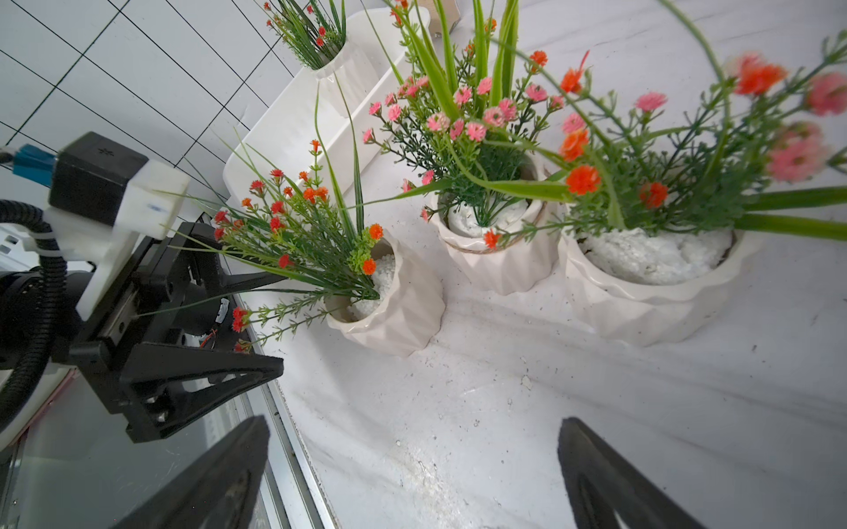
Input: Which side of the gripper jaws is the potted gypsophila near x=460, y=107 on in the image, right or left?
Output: right
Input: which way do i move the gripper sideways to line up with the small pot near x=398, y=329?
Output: left
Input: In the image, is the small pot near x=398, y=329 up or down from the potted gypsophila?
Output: down
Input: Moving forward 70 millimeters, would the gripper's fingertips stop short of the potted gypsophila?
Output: yes
